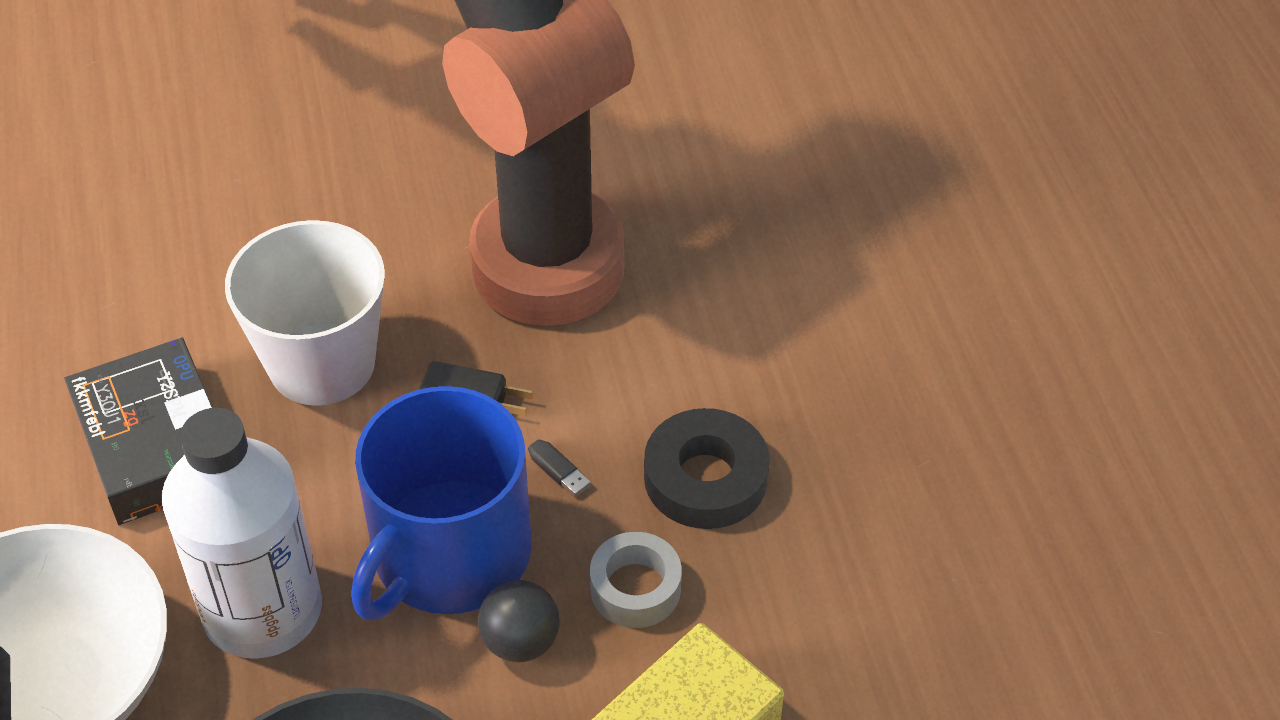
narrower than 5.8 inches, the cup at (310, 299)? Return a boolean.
True
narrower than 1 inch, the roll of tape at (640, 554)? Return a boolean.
False
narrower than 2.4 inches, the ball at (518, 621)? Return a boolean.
True
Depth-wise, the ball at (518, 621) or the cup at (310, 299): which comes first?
ball
